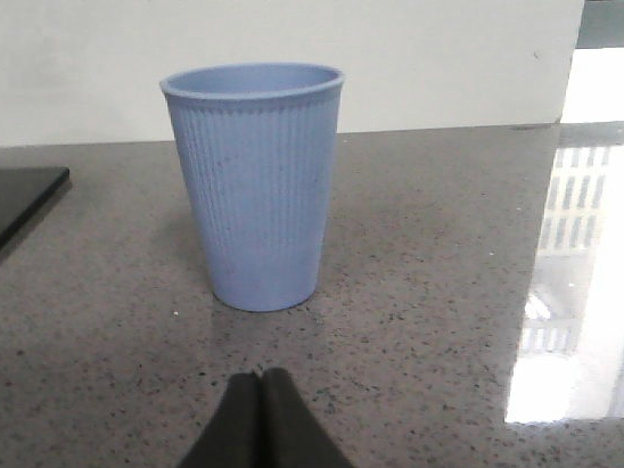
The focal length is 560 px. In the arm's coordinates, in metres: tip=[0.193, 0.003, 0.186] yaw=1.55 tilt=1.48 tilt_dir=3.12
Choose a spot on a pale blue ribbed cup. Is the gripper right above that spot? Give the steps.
Pale blue ribbed cup: at (254, 125)
Going straight down, the gripper lands: below the picture
Offset right in the picture ≈ 0.002 m
Offset up in the picture ≈ 0.130 m
Picture right, in the arm's axes = (cos(yaw), sin(yaw)) = (cos(1.55), sin(1.55)) = (0.021, 1.000)
Picture up, in the arm's axes = (-sin(yaw), cos(yaw)) = (-1.000, 0.021)
Move = offset right * picture right + offset up * picture up = 0.002 * (0.021, 1.000) + 0.130 * (-1.000, 0.021) = (-0.130, 0.005) m
Target = tip + move = (0.193, 0.003) + (-0.130, 0.005) = (0.063, 0.008) m
Distance to move = sqrt((-0.130)^2 + 0.005^2) = 0.130 m
Lined up (within 0.02 m)? 0.130 >= 0.02, so no
